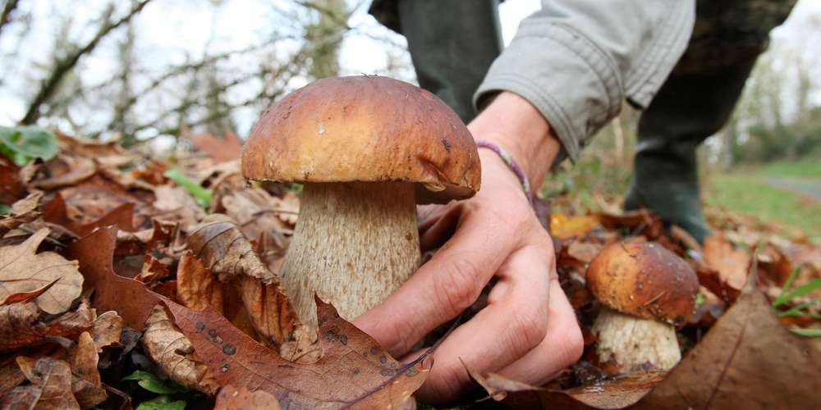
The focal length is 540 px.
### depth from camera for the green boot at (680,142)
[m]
0.898

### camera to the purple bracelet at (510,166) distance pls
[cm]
38.6

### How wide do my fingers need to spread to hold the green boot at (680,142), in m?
0.100

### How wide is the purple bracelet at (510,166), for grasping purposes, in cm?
0.7

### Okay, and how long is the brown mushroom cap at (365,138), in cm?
11.1

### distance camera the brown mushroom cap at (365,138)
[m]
0.259

